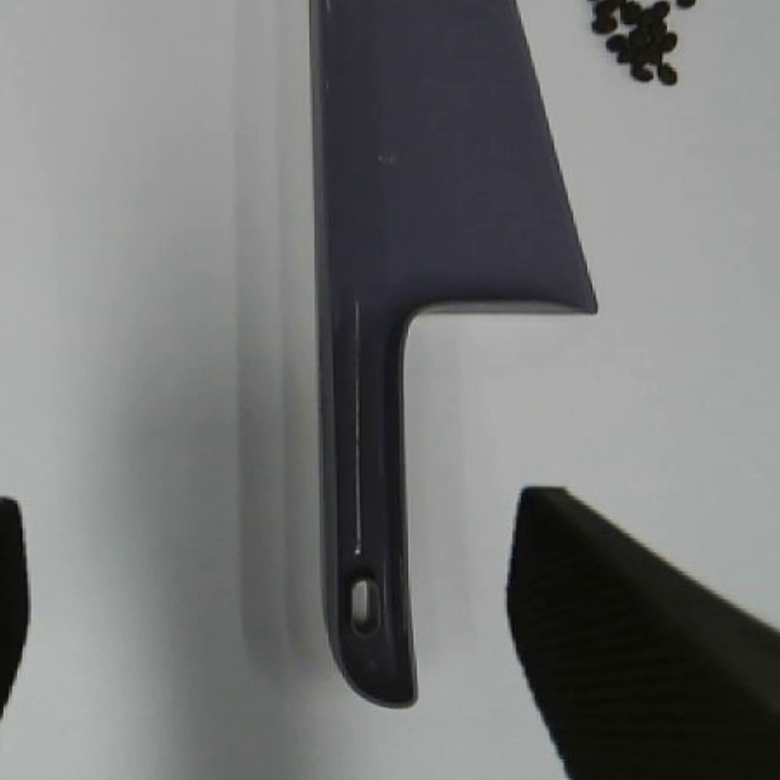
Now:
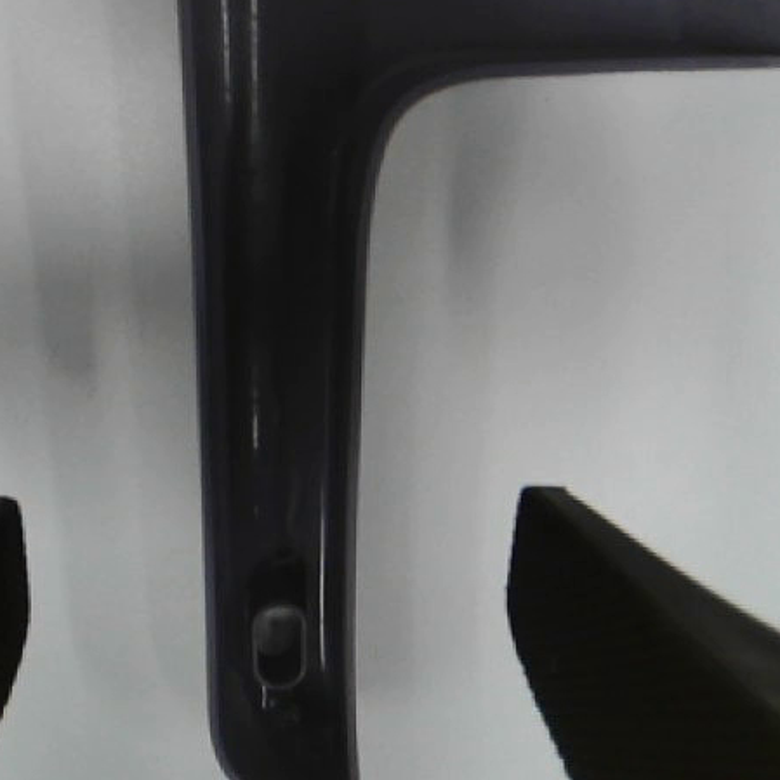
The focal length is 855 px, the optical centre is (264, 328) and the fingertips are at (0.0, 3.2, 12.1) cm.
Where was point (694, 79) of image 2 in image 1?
[525, 321]
